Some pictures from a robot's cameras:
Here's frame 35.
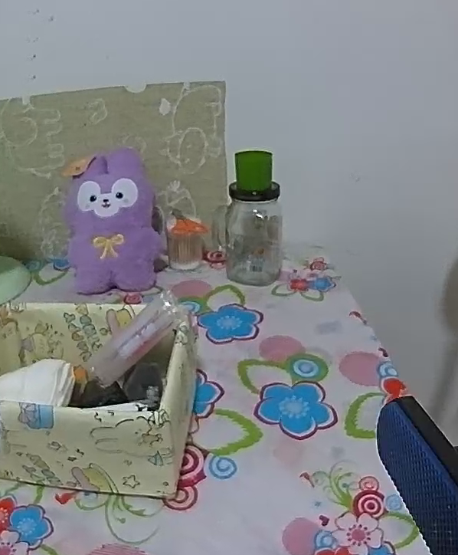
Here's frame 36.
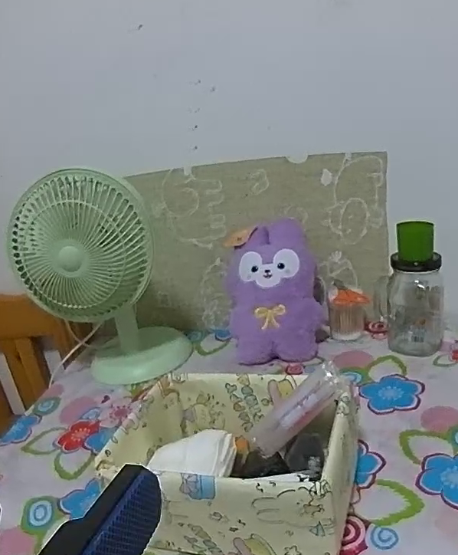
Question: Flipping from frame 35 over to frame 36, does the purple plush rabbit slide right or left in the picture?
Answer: Right.

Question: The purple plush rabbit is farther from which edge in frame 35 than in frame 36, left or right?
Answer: Right.

